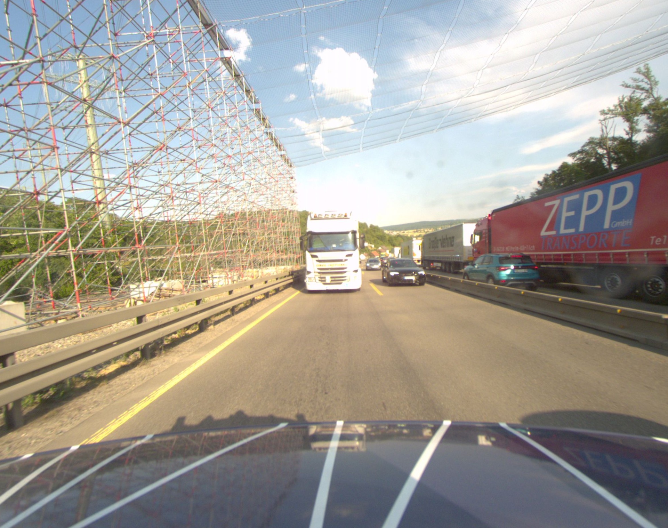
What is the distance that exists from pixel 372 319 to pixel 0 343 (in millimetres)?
8453

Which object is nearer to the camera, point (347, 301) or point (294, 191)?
point (347, 301)

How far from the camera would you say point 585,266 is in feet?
35.5

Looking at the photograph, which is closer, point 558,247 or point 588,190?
point 588,190

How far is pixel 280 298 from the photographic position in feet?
44.1

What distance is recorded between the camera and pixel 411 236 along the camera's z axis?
146 feet

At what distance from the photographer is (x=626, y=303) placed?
31.5 ft

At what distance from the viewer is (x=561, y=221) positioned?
1205 centimetres

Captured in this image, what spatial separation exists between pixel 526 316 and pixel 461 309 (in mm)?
1744

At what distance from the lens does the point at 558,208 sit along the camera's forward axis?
39.9 feet

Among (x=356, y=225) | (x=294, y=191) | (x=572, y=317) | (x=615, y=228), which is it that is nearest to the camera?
(x=572, y=317)

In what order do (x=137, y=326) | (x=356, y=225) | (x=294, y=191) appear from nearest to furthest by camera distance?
(x=137, y=326) < (x=356, y=225) < (x=294, y=191)

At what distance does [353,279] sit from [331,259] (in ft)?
6.05

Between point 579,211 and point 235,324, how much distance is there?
12161mm

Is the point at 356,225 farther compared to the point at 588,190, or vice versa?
the point at 356,225

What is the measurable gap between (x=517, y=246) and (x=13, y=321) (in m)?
18.1

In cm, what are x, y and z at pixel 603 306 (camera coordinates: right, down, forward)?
(804, 127, 927)

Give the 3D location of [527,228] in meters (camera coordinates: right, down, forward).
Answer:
(8.85, -1.64, 14.29)

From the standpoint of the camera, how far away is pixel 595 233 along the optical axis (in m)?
10.4

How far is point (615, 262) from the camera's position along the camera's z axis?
9.64m

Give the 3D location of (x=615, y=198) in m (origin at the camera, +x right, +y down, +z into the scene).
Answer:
(8.73, -2.03, 9.63)

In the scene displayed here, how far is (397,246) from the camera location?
7666 cm

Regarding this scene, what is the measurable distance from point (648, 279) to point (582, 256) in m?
2.47
